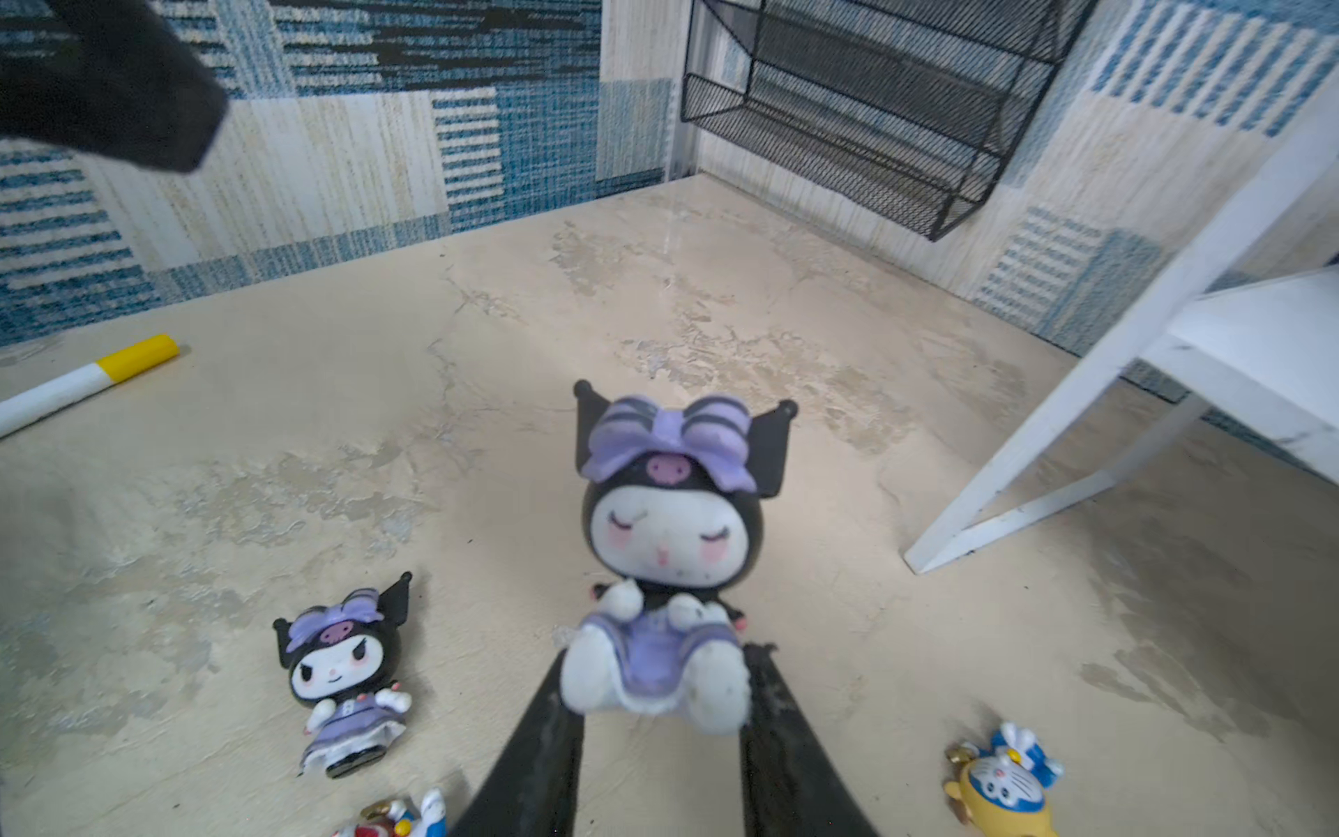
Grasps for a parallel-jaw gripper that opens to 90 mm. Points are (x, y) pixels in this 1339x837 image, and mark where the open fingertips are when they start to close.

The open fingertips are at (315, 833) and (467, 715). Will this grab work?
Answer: No

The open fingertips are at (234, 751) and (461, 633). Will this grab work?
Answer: Yes

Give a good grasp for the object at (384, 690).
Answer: [[258, 732], [448, 629]]

